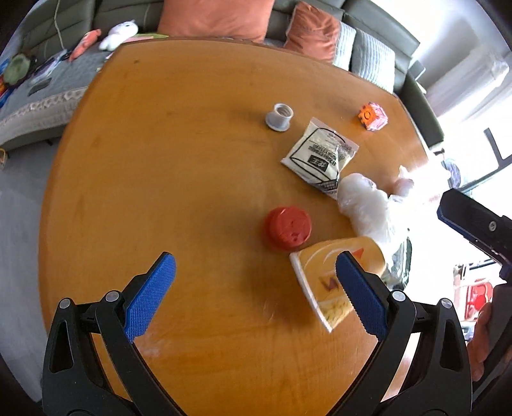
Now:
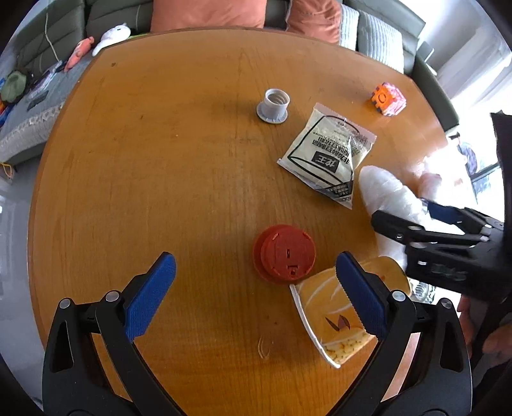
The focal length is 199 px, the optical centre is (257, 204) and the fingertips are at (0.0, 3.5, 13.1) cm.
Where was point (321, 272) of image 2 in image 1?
[315, 244]
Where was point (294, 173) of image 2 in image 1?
[294, 170]
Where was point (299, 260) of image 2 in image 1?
[299, 231]
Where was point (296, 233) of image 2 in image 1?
[297, 211]
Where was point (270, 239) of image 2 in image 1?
[278, 214]
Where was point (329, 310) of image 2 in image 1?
[321, 272]
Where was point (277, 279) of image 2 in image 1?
[282, 245]
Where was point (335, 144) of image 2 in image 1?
[325, 150]
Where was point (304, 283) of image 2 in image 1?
[302, 251]
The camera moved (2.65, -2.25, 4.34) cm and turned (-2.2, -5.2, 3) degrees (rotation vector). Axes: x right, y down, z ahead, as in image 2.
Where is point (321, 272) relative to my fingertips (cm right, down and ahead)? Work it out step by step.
Match in image 1: (315, 244)
Lens distortion: too large to triangulate
Depth ≈ 13.5 cm
Right of the camera ≈ 4.7 cm
Down from the camera ≈ 5.1 cm
From the fingertips = (right, down, depth) − fingertips = (4.7, 5.1, 13.5) − (0.0, 3.5, 13.1) = (4.7, 1.6, 0.4) cm
If I closed now, would that point be between the fingertips? maybe
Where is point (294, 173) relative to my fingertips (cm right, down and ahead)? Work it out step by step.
Match in image 1: (294, 170)
Lens distortion: small
Without the rotation = (294, 170) rotated by (2.2, 5.2, -3) degrees = (311, 159)
Disparity in x = 311 − 294 = 17 px
Pixels from centre = 311 − 257 = 54 px
Depth = (focal length × move right − pixels from centre × move ahead) ÷ disparity = (199 × 2.65 − 54 × 4.34) ÷ 17 = (527.35 − 234.36) ÷ 17 = 292.99 ÷ 17 = 17.2 cm
Right of the camera = (x − centre x) × depth ÷ focal length = (294 − 257) × 17.2 ÷ 199 = 3.2 cm
Down from the camera = (y − centre y) × depth ÷ focal length = (173 − 204) × 17.2 ÷ 199 = -2.7 cm
From the fingertips = (right, down, depth) − fingertips = (3.2, -2.7, 17.2) − (0.0, 3.5, 13.1) = (3.2, -6.2, 4.1) cm
If I closed now, would that point be between the fingertips? no
